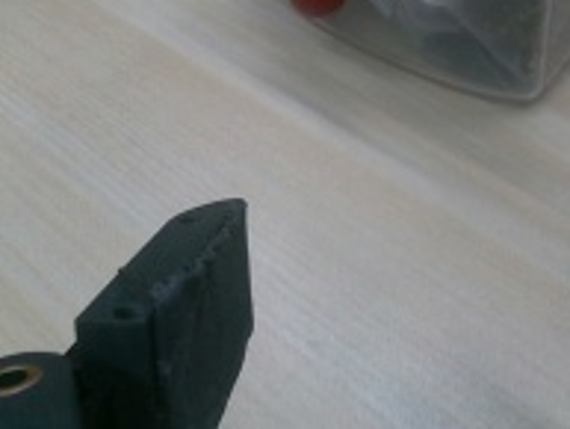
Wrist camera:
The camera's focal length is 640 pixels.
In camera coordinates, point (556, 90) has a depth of 18.2 centimetres.
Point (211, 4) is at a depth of 22.7 centimetres.
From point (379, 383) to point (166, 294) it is 7.8 centimetres.
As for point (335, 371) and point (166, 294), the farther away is point (335, 371).
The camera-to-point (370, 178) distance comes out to 17.1 centimetres.
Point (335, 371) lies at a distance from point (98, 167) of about 9.1 centimetres.
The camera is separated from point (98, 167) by 18.8 centimetres.
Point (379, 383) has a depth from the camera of 13.8 centimetres.
